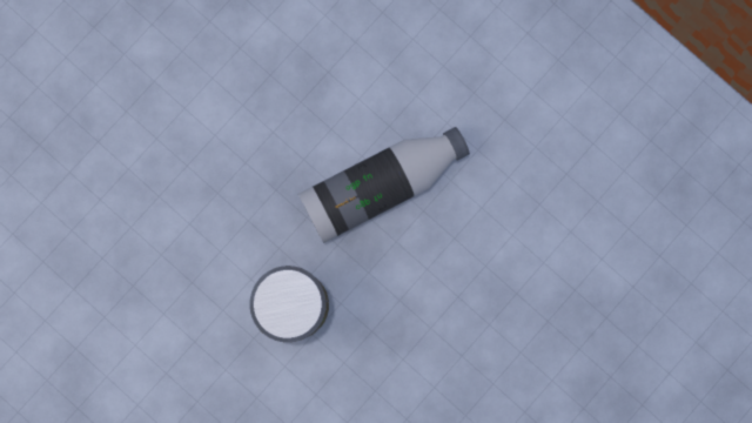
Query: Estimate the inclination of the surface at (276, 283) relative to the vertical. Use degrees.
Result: 90
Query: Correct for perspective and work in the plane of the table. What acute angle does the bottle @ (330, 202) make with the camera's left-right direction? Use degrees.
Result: 27
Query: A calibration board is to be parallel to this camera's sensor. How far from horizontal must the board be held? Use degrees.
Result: 5
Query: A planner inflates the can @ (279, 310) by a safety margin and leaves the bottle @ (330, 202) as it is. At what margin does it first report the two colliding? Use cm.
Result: 3.2
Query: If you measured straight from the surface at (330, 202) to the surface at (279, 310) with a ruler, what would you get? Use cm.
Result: 12.9
